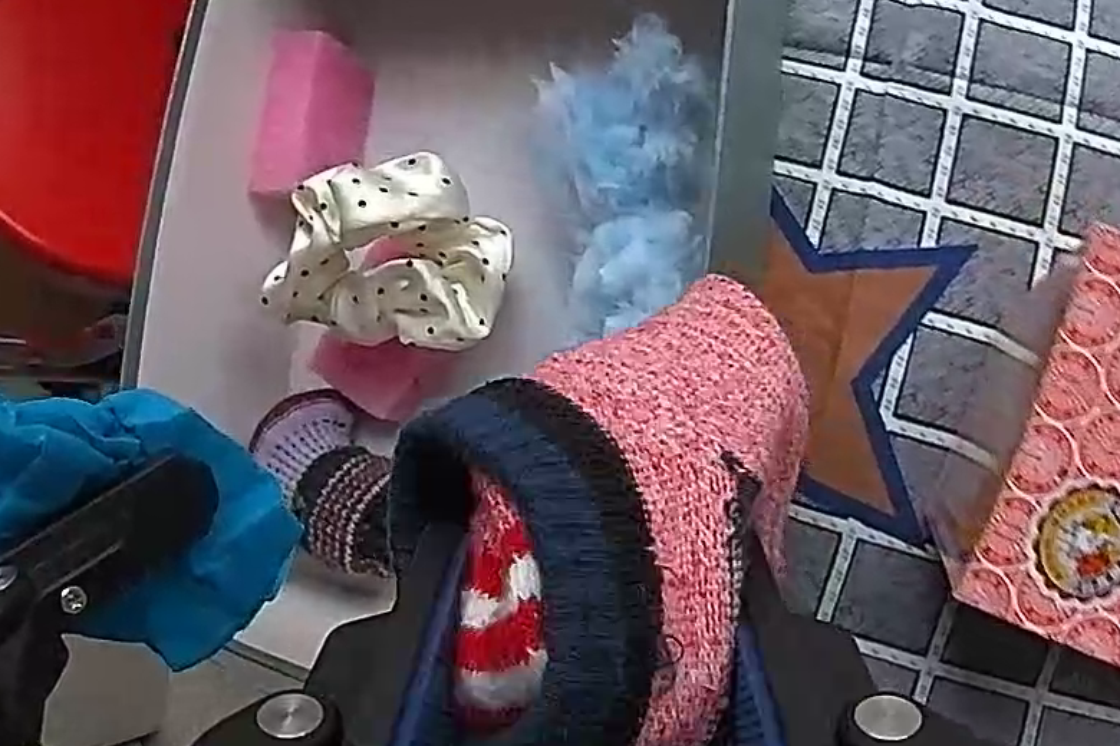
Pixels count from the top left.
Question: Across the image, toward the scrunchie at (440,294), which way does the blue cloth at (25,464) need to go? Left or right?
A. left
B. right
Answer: B

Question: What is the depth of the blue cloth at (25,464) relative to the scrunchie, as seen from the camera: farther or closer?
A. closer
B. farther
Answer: A

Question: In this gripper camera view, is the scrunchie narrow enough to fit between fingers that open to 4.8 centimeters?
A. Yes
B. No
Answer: B

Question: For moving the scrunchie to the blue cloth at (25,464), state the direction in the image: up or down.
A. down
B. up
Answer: A

